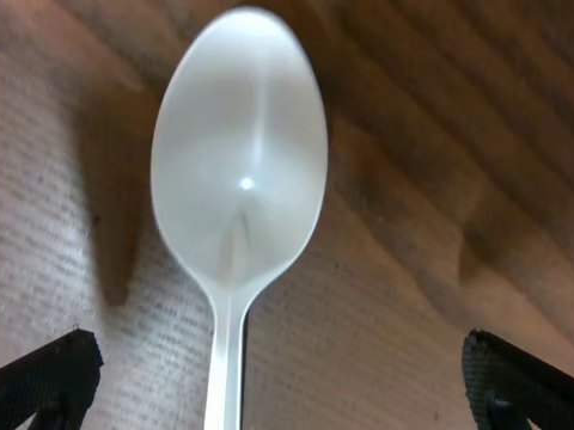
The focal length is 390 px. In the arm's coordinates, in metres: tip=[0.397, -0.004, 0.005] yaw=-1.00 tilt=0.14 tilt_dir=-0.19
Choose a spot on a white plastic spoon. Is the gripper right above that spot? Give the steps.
White plastic spoon: pixel (240, 131)
Where the gripper would land: (268, 316)
Error right in the image ≈ -0.006 m
Error up in the image ≈ 0.053 m
Image right, in the arm's axes = (cos(yaw), sin(yaw)) = (cos(-1.00), sin(-1.00)) = (0.540, -0.841)
Image up, in the arm's axes = (-sin(yaw), cos(yaw)) = (0.841, 0.540)
Move = error right * image right + error up * image up = -0.006 * (0.540, -0.841) + 0.053 * (0.841, 0.540) = (0.041, 0.034) m
Goal = tip + move = (0.397, -0.004) + (0.041, 0.034) = (0.438, 0.030) m
Distance to move = sqrt(0.041^2 + 0.034^2) = 0.053 m
Lined up (within 0.02 m)? 0.053 >= 0.02, so no
